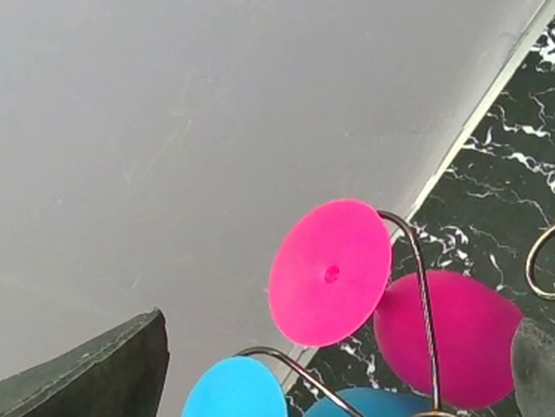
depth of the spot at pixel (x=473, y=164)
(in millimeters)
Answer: 656 millimeters.
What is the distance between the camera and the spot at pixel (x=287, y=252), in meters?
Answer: 0.309 meters.
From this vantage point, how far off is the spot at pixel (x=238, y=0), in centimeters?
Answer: 52.4 centimeters.
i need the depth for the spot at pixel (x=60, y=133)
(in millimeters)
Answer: 498 millimeters.
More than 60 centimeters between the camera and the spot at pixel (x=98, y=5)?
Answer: Nope.
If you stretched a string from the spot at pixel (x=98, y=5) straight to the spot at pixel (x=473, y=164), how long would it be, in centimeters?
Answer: 41.6 centimeters.
